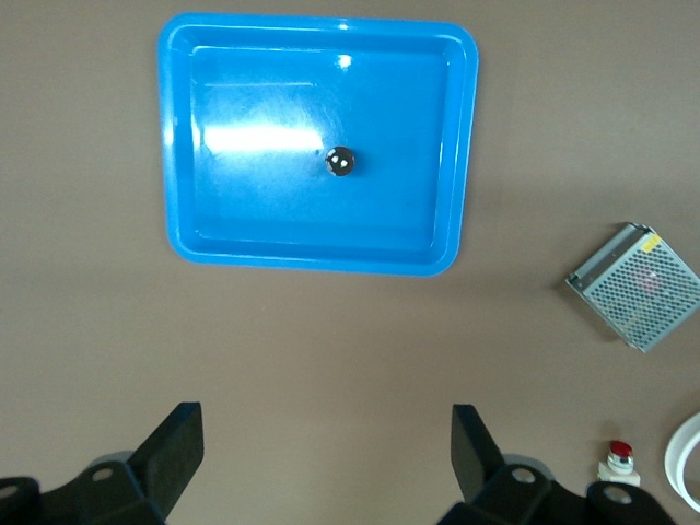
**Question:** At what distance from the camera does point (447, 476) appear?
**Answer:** 58.3 cm.

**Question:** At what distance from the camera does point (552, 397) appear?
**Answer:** 54.7 cm.

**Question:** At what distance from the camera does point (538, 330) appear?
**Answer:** 52.5 cm.

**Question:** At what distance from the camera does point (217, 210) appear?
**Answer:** 50.3 cm.

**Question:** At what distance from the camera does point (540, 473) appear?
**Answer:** 10.6 cm.

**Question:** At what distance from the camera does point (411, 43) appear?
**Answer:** 43.5 cm.

